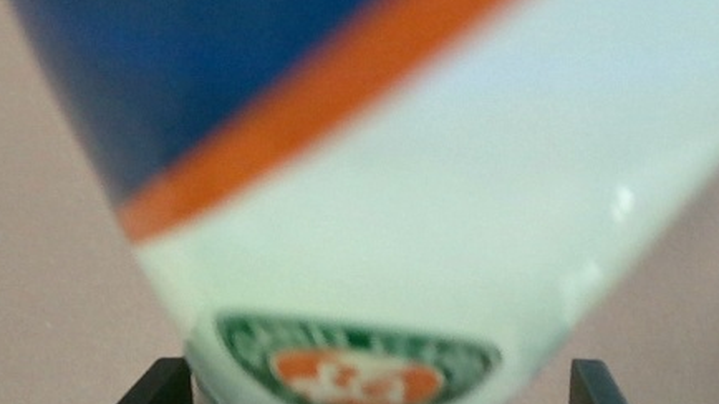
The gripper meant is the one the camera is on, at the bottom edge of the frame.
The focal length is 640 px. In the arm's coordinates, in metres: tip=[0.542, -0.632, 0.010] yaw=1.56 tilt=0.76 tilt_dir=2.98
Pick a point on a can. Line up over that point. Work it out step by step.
Can: pixel (433, 131)
Where the gripper would land: (380, 397)
Offset right in the image ≈ 0.000 m
Offset up in the image ≈ 0.007 m
Image right, in the arm's axes = (cos(yaw), sin(yaw)) = (cos(1.56), sin(1.56)) = (0.011, 1.000)
Image up, in the arm's axes = (-sin(yaw), cos(yaw)) = (-1.000, 0.011)
Move = offset right * image right + offset up * image up = 0.000 * (0.011, 1.000) + 0.007 * (-1.000, 0.011) = (-0.007, 0.000) m
New position = tip + move = (0.542, -0.632) + (-0.007, 0.000) = (0.535, -0.632) m
Distance to move = sqrt((-0.007)^2 + 0.000^2) = 0.007 m
Lined up already (within 0.02 m)? 0.007 < 0.02, so yes
